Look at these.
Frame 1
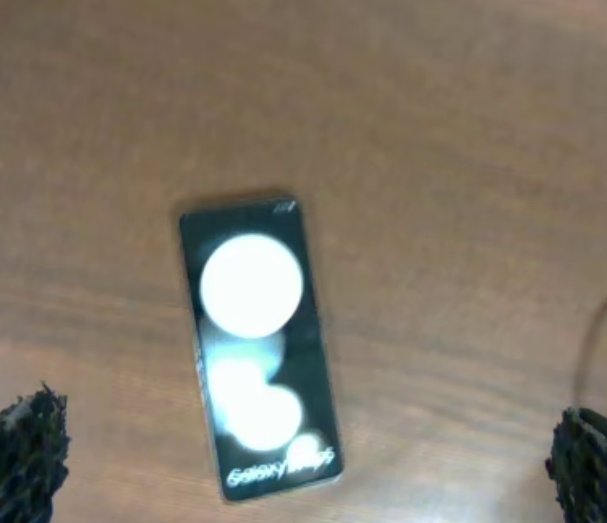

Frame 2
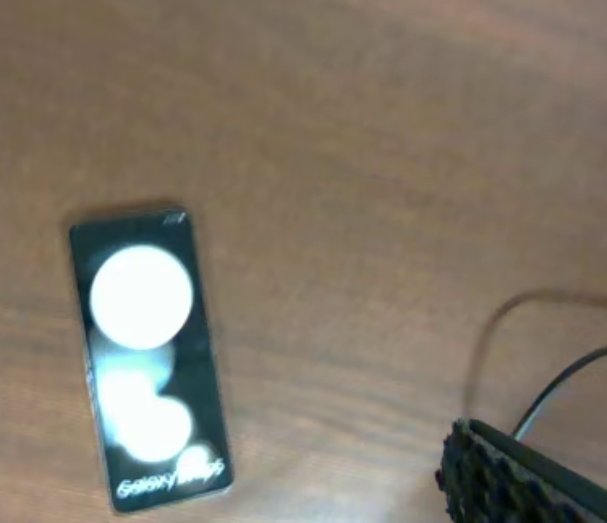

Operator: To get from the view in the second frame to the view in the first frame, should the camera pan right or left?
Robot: left
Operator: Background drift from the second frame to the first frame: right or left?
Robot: right
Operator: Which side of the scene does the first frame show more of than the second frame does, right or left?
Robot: left
